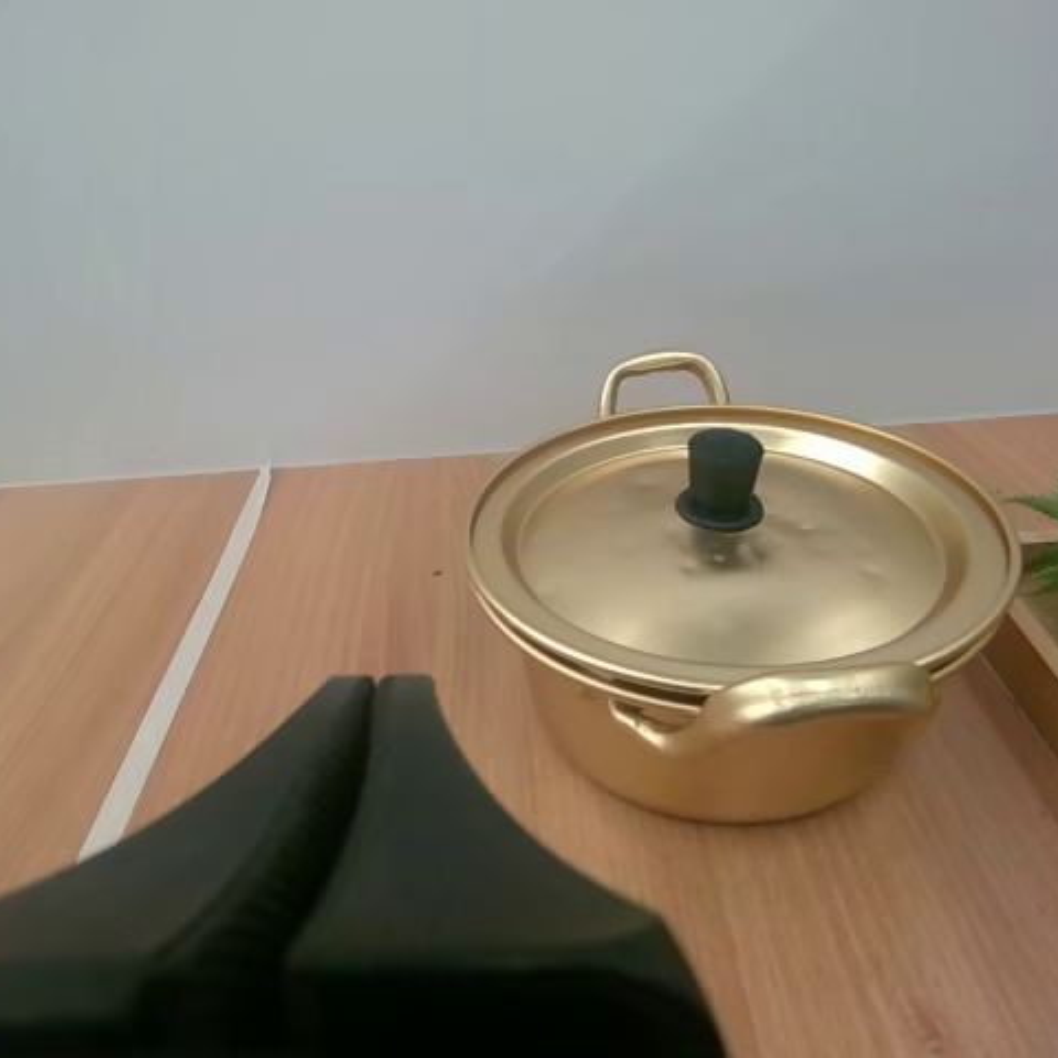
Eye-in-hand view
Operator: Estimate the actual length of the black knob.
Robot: 3 centimeters.
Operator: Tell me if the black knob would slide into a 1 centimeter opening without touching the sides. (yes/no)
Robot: No.
